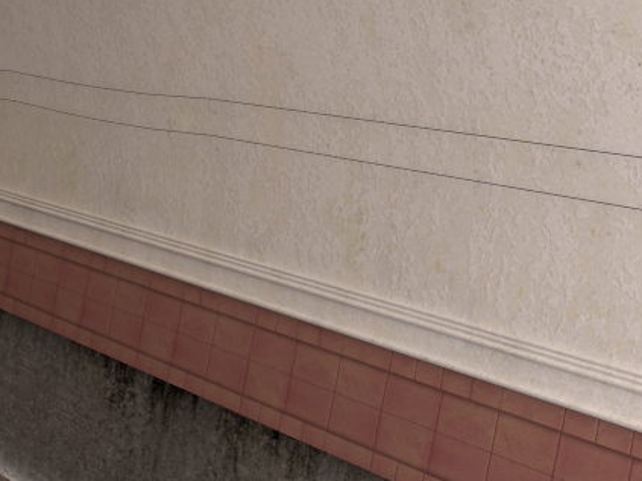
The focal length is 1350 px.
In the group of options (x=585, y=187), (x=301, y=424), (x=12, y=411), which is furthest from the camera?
(x=12, y=411)

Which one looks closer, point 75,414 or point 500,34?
point 500,34

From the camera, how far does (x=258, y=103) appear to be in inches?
320

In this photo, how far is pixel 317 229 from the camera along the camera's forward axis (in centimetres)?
784

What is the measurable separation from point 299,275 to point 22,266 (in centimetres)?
338

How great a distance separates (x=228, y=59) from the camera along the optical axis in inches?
325

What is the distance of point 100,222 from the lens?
31.6ft

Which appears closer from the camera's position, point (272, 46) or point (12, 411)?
point (272, 46)

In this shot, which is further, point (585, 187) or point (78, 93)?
point (78, 93)

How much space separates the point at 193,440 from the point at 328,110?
8.14 ft

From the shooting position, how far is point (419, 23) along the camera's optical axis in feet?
22.4

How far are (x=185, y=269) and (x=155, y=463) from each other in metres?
1.35

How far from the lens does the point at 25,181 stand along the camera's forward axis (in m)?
10.5

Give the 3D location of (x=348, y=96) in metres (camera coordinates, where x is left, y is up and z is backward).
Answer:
(-0.15, 0.80, -7.47)

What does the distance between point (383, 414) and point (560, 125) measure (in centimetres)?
195

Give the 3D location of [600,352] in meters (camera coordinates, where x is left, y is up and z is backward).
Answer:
(-1.29, -0.52, -6.30)

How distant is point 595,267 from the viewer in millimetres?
6317

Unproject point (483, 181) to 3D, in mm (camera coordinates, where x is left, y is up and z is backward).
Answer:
(-814, 298, -6808)

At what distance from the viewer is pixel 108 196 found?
9.59 m

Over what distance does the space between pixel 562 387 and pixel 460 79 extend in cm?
160

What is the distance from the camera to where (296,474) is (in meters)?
7.95

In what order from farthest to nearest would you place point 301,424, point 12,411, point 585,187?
point 12,411 → point 301,424 → point 585,187

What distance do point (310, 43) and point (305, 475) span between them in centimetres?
251
